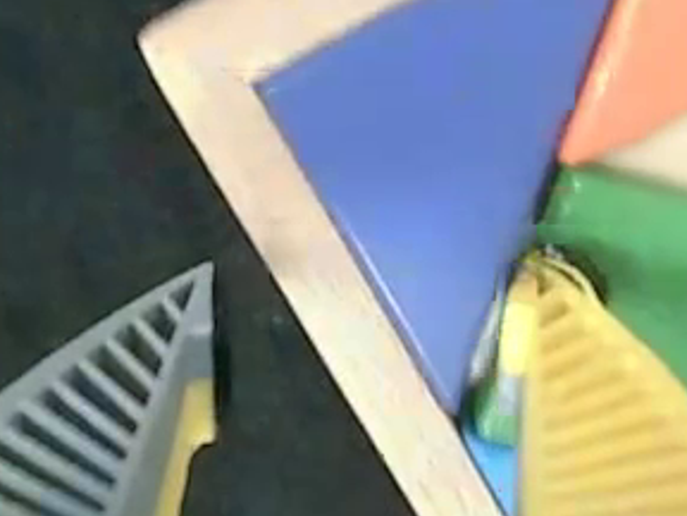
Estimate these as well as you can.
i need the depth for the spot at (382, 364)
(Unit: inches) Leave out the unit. 5.3
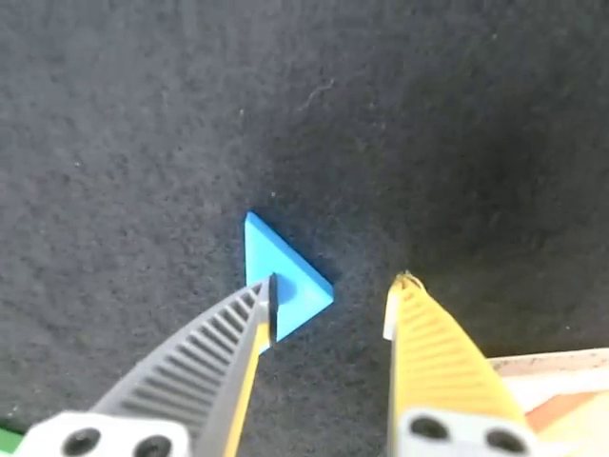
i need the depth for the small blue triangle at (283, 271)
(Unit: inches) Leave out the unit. 4.6
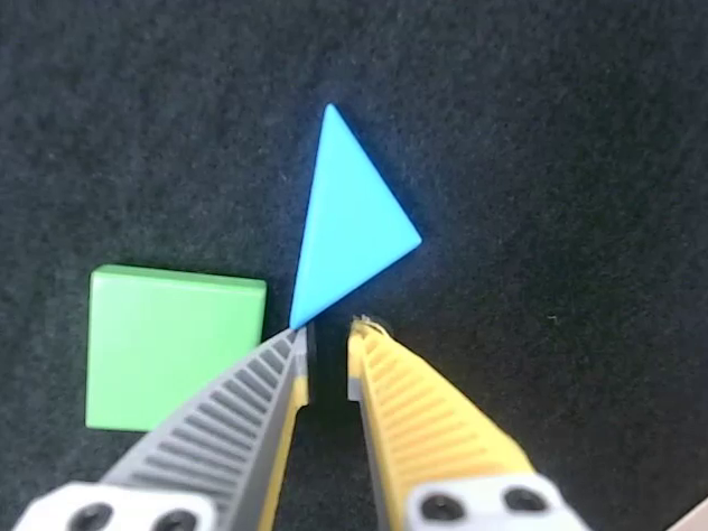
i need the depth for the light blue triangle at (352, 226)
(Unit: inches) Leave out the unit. 4.2
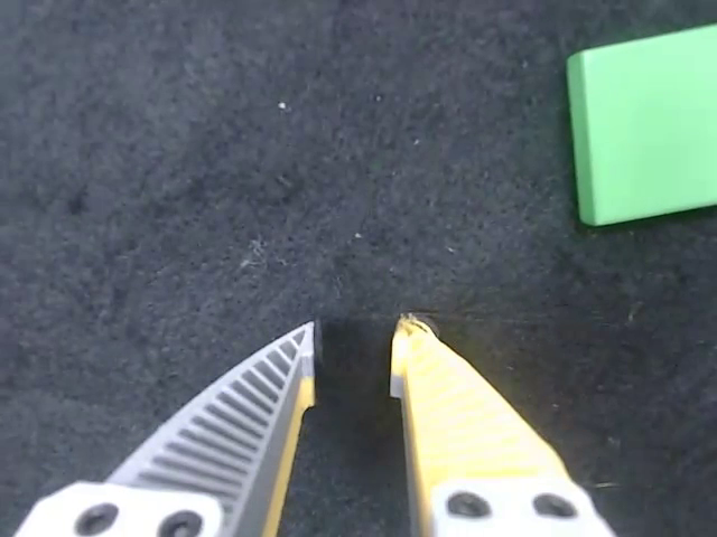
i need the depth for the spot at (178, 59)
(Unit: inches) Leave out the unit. 4.3
